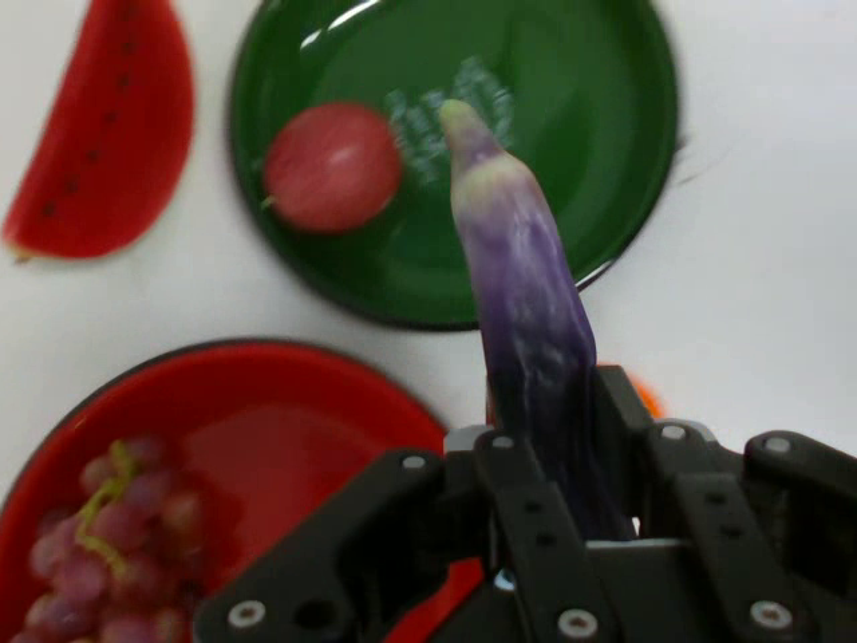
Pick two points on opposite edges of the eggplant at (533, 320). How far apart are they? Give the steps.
Actual span: about 2.5 cm
Edges: (481, 331), (584, 310)
Span in pixels = sqrt((584 - 481)^2 + (331 - 310)^2) = 105 px
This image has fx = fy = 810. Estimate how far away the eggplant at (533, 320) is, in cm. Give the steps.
Depth = focal length * actual span / span in pixels = 810 * 2.5 / 105 = 19.3 cm
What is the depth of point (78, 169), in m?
0.366
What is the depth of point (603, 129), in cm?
41.2
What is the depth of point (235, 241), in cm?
42.9
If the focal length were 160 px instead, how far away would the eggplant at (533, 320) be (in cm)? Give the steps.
Depth = focal length * actual span / span in pixels = 160 * 2.5 / 105 = 3.8 cm
